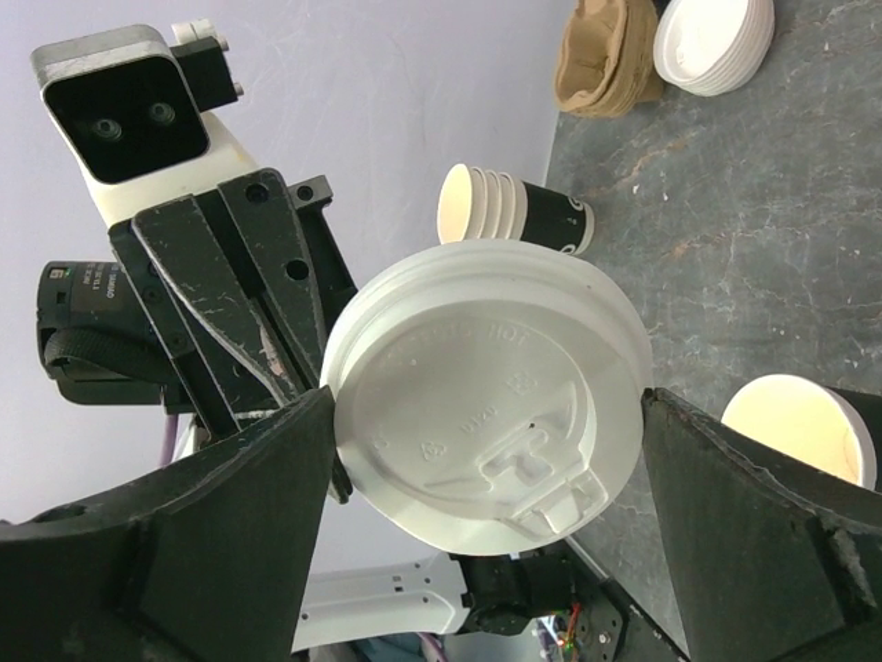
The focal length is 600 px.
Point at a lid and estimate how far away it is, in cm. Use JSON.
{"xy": [485, 371], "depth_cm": 14.7}
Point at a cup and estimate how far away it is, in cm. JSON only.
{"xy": [867, 437], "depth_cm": 28.5}
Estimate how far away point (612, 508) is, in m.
0.612
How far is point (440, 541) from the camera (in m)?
0.166
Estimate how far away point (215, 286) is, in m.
0.192
